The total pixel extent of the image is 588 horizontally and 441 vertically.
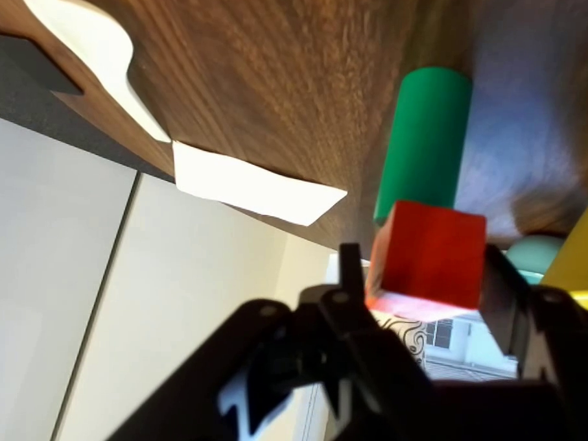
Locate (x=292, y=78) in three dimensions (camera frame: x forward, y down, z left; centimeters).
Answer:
(21.2, -6.3, 0.0)

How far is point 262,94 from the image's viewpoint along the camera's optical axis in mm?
232

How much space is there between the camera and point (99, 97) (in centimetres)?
28.3

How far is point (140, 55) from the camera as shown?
224mm

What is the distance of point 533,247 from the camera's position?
321mm

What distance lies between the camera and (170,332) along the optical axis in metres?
1.542

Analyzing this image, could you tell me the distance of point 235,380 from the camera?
95mm

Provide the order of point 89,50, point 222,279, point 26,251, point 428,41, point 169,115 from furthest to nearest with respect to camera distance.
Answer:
point 222,279 → point 26,251 → point 169,115 → point 89,50 → point 428,41

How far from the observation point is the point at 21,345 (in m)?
1.373

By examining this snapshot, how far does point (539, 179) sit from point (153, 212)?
1.425 meters

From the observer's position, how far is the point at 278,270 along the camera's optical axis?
171.9 cm

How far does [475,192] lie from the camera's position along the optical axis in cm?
29.0

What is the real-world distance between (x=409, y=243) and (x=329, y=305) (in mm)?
37

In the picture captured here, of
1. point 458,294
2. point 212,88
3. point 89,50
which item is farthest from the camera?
point 212,88

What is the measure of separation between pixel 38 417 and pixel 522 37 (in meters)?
1.601

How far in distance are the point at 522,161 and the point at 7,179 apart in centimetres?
141.7

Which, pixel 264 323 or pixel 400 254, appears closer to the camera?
pixel 264 323

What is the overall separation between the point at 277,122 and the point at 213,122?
0.143 feet

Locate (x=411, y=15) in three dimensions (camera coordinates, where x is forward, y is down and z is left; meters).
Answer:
(0.155, -0.068, -0.039)

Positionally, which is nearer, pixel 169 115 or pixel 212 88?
pixel 212 88

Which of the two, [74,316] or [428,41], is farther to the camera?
[74,316]

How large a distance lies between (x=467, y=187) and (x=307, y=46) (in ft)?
0.493

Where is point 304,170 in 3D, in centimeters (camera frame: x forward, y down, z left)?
(32.3, -3.4, -0.7)
